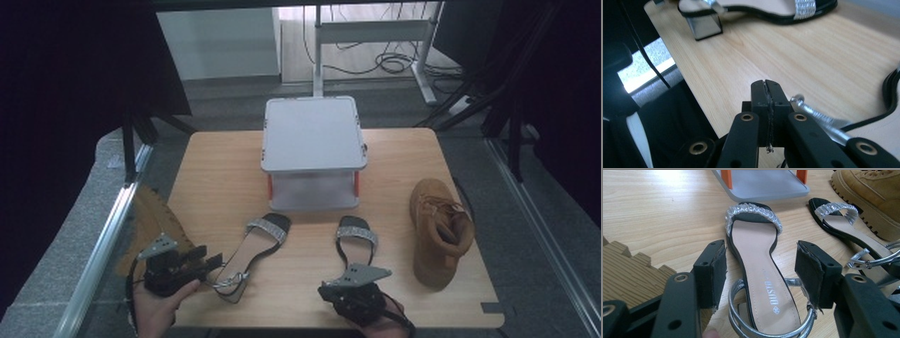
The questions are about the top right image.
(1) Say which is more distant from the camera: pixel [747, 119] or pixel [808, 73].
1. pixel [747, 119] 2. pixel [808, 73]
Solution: 2
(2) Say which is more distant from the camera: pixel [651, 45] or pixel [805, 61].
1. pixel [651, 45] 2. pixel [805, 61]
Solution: 1
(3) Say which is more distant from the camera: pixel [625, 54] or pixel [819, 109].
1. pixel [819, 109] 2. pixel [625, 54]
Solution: 2
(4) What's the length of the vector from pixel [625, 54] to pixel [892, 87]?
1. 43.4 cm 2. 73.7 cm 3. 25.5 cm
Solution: 1
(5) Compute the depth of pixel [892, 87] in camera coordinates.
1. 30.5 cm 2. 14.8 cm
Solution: 2
